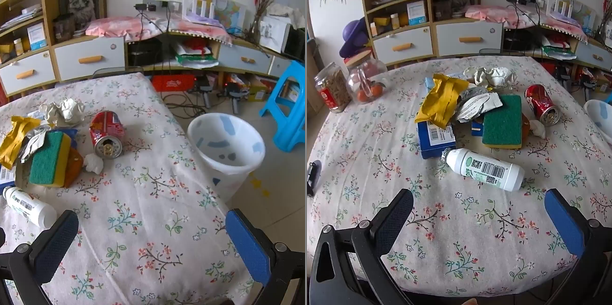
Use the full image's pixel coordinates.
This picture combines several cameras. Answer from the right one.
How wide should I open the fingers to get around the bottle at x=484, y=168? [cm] 3.3 cm
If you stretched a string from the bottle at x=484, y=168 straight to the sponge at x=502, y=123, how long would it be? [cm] 7.5 cm
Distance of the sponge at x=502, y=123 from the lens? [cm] 23.2 cm
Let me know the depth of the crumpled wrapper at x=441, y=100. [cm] 26.1 cm
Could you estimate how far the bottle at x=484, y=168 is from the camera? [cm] 19.9 cm
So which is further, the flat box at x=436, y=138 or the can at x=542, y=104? the can
